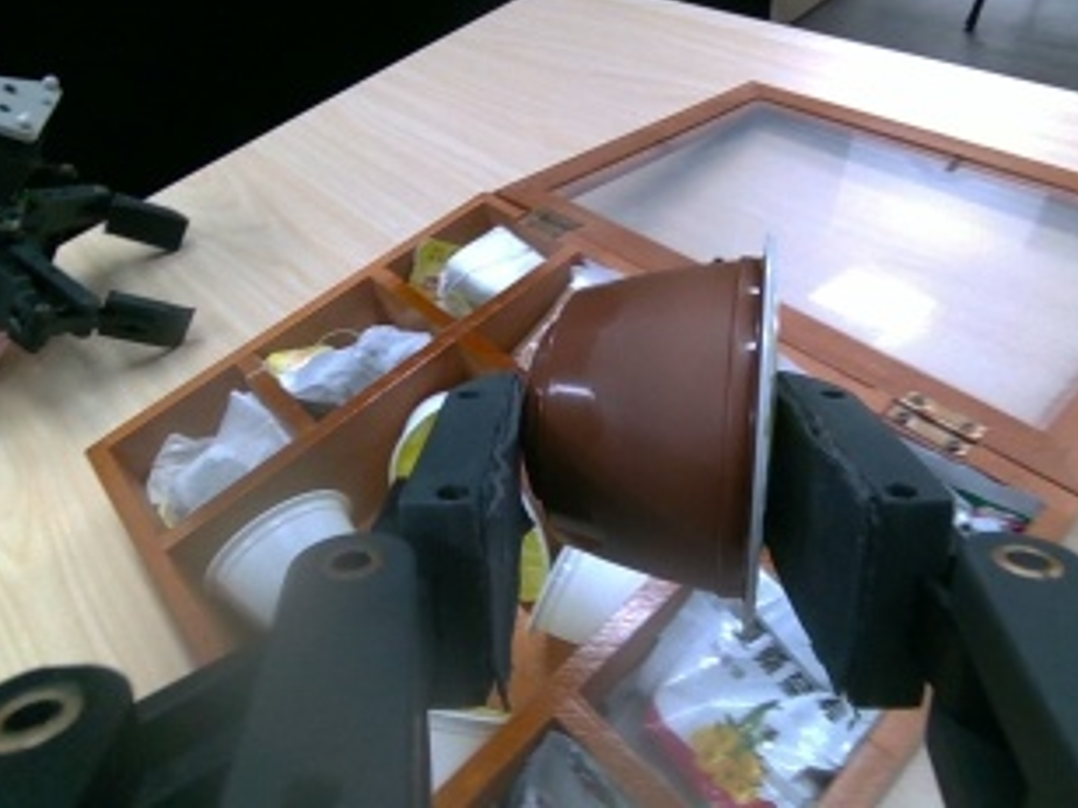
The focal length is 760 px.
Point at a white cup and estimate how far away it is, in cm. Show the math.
Pixel: (299, 519)
Opposite edges: (232, 602), (327, 490)
Apparent size = sqrt((327 - 232)^2 + (602 - 490)^2) = 147 px
Actual size ≈ 4.5 cm
Distance = focal length * actual size / apparent size = 760 * 4.5 / 147 = 23.3 cm
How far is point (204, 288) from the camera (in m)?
0.430
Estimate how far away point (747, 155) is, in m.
0.397
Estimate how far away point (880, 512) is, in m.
0.070
